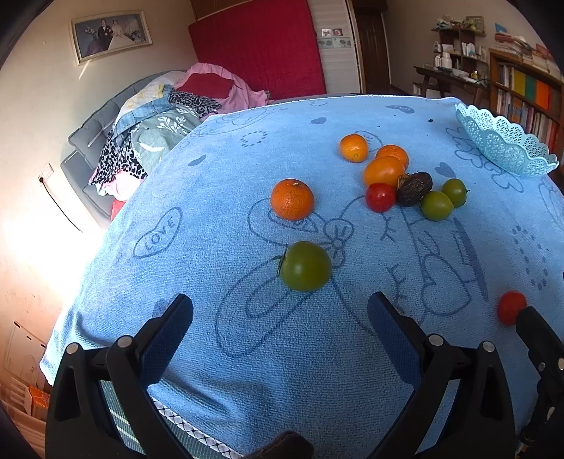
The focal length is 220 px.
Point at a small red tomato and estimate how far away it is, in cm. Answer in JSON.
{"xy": [380, 195], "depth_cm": 17.3}
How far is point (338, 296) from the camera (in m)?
0.14
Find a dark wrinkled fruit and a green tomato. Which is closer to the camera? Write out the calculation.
Dark wrinkled fruit: at (414, 187), depth ≈ 15.9 cm
Green tomato: at (304, 270), depth ≈ 13.2 cm
Compare the depths: 13.2 < 15.9
Closer to the camera: green tomato
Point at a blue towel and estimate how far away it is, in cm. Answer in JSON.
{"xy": [267, 359], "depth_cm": 11.9}
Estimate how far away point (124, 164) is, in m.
0.89
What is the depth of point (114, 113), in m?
1.15
